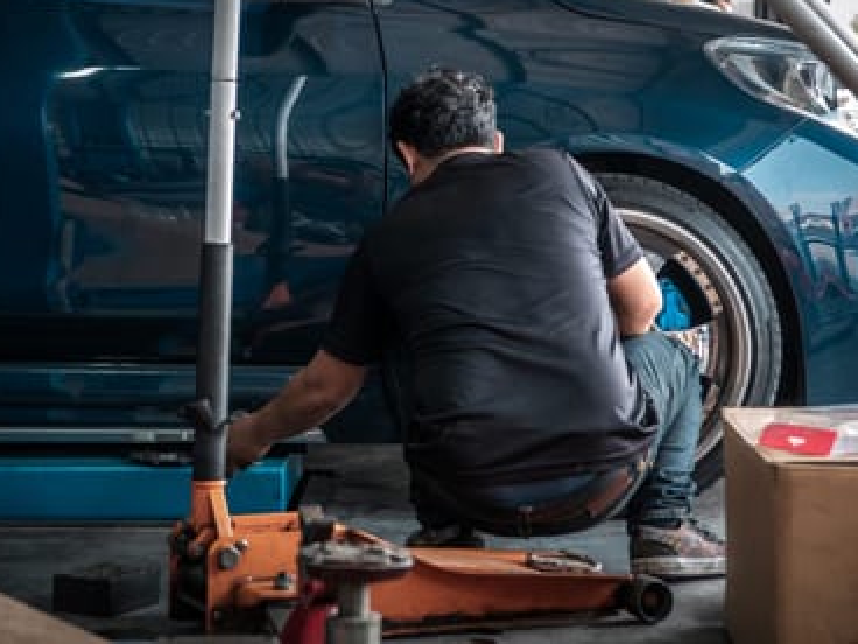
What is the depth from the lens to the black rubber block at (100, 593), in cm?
318.4
